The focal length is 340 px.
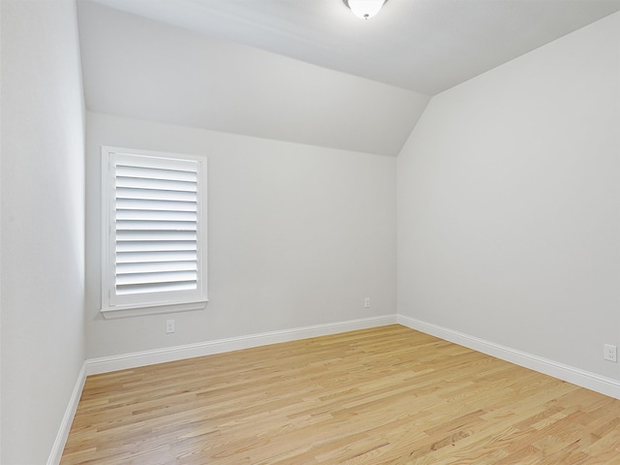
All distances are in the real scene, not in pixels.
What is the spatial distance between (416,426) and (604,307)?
178 centimetres

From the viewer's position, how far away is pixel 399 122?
420cm

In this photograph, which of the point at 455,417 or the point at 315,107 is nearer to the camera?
the point at 455,417

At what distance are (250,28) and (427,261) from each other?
123 inches

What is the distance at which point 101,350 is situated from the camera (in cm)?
301

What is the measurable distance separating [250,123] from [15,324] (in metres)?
2.83

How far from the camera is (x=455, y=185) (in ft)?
12.5

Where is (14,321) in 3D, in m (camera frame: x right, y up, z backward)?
(-0.97, -0.29, -1.11)

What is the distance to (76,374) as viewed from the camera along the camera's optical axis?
2.44 m

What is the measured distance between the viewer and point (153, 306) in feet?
10.4

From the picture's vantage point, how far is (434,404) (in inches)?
95.9

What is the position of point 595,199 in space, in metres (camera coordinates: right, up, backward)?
(2.23, 0.26, -2.65)

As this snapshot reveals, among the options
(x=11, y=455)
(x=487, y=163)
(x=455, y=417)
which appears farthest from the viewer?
(x=487, y=163)

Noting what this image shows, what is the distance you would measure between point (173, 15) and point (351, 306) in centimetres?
347

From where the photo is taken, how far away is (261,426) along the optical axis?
217 cm

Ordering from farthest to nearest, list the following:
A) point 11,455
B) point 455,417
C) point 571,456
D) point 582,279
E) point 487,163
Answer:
1. point 487,163
2. point 582,279
3. point 455,417
4. point 571,456
5. point 11,455

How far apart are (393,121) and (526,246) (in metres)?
2.05

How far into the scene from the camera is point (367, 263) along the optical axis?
4430 mm

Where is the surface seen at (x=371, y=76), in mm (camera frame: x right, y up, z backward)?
(636, 1618, -3518)

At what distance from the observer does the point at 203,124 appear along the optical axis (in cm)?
338

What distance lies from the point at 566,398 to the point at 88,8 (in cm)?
442

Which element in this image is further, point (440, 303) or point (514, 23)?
point (440, 303)
